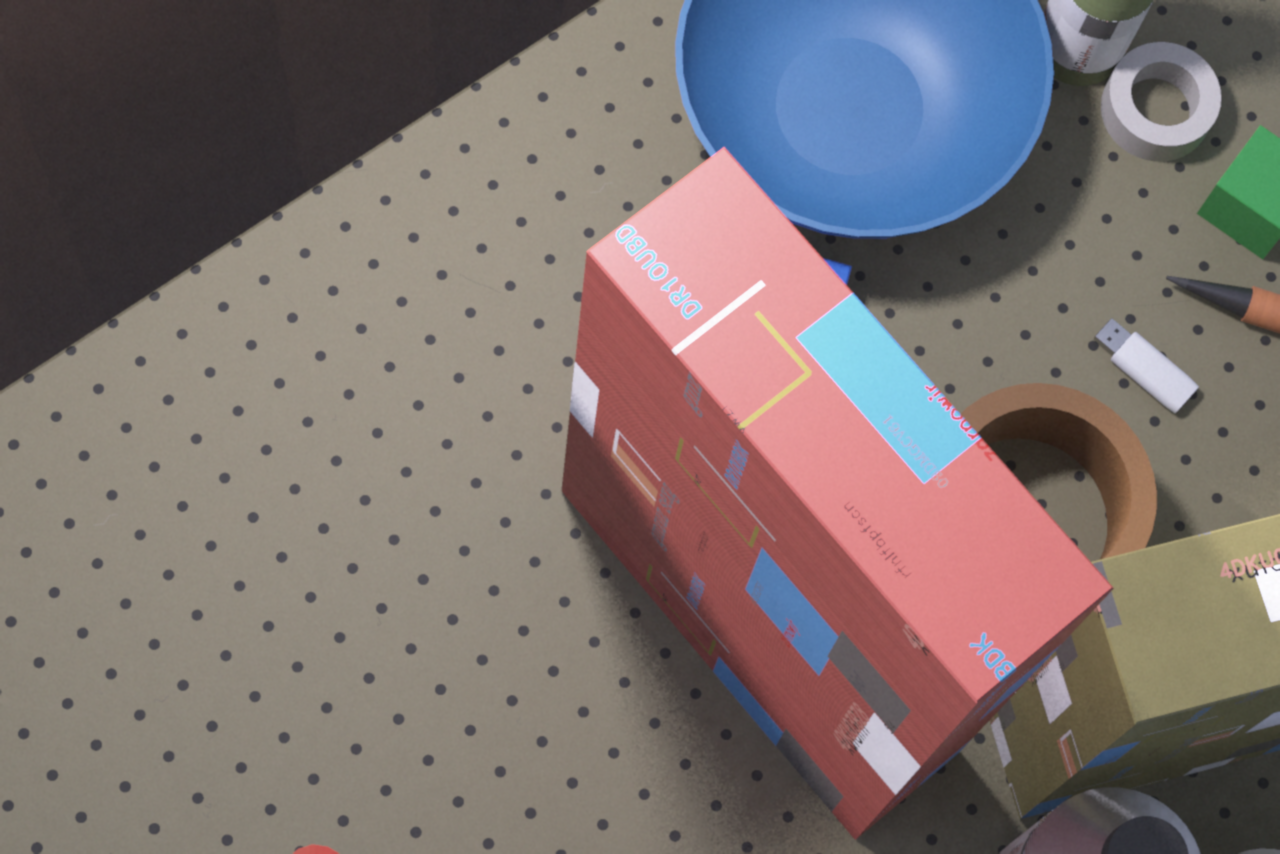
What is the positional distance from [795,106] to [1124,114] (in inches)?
5.92

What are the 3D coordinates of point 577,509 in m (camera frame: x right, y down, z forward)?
(-0.027, 0.036, 1.218)

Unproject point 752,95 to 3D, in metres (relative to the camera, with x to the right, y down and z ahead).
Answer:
(0.052, -0.153, 1.275)

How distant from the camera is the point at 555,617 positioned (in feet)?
3.955

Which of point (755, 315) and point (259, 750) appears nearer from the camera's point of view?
point (755, 315)

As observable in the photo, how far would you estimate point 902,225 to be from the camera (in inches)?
48.48

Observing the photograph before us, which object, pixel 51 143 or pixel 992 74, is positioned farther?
pixel 51 143

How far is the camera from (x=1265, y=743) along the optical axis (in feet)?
3.813

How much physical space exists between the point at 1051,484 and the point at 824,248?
148 mm

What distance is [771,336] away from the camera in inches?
36.43

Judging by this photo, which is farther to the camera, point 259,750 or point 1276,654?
point 259,750

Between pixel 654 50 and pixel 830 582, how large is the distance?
41.3 centimetres

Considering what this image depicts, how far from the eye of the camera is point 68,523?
1.205m

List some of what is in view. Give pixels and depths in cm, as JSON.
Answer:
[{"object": "plug", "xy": [1146, 366], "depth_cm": 124.6}, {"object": "box", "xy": [805, 497], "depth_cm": 91.0}]

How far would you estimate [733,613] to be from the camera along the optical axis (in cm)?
109.8

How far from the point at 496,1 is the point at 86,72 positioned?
351mm

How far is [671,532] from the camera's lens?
43.14 inches

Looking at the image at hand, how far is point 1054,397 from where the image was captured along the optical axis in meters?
1.196
